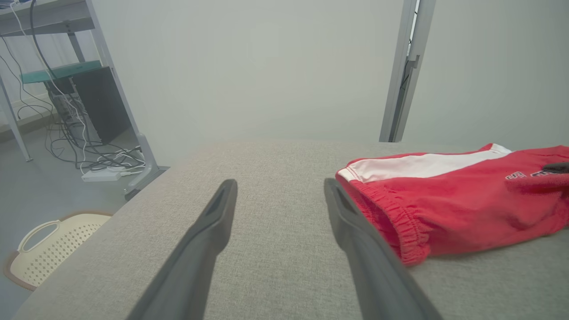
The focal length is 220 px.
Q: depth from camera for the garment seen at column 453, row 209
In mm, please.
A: Seen from the camera, the garment seen at column 453, row 209 lies at a depth of 177 mm.
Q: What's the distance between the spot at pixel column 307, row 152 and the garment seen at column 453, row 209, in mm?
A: In the real scene, the spot at pixel column 307, row 152 and the garment seen at column 453, row 209 are separated by 264 mm, point to point.
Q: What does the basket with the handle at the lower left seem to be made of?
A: Plastic
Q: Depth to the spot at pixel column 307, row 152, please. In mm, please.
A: The estimated depth of the spot at pixel column 307, row 152 from the camera is 414 mm.
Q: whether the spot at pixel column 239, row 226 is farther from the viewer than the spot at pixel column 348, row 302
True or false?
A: True
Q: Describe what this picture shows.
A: Two dark gripper fingers point toward a grey fabric-like surface with a red and white garment lying on its right side, while a beige basket and a tangle of cables are visible on the left.
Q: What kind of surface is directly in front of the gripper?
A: A flat, grey, fabric-like surface
